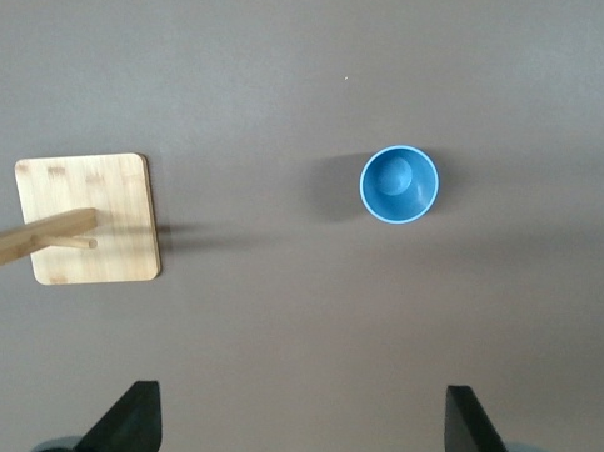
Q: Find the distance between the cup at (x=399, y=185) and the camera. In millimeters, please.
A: Roughly 581 mm.
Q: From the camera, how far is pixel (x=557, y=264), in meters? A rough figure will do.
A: It's 0.59 m away.
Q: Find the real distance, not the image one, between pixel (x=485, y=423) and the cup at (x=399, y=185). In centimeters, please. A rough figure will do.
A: That's roughly 48 cm.
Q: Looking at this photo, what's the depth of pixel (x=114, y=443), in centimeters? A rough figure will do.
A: 12 cm from the camera.
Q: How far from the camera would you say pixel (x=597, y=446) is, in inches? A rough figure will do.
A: 25 in.
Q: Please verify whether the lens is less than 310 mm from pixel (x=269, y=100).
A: no
